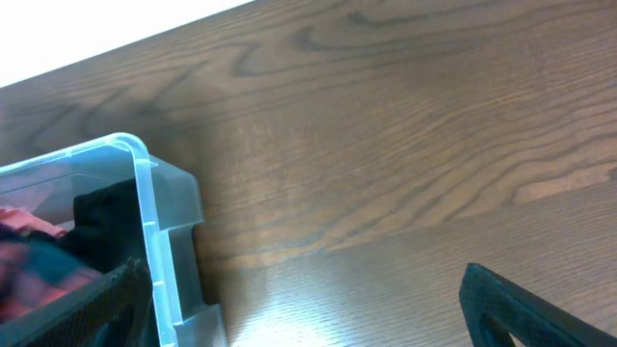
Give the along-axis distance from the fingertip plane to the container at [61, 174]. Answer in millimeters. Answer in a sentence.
The container at [61, 174] lies ahead of the gripper tips, along the gripper axis, by 207 mm.
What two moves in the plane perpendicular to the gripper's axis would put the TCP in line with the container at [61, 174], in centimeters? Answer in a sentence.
In gripper coordinates, pointing the fingers straight at the container at [61, 174] calls for a shift of 24.6 cm left and 6.0 cm down.
